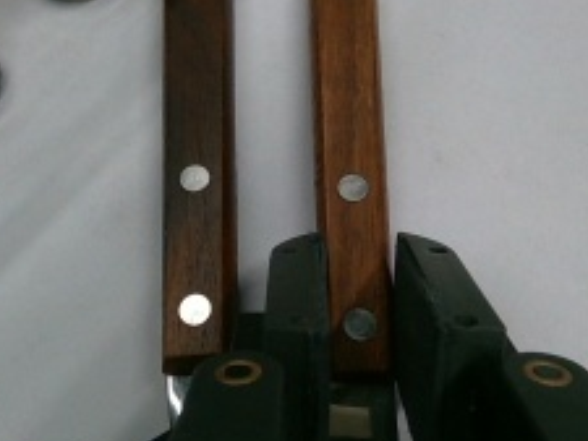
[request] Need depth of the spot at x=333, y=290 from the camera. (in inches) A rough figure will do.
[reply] 4
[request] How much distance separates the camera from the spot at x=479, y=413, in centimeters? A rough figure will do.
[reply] 7
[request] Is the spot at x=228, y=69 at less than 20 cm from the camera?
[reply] Yes.
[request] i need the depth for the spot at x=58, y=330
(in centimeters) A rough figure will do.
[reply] 11
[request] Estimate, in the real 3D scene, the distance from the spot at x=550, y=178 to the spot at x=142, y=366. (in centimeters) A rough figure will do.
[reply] 9
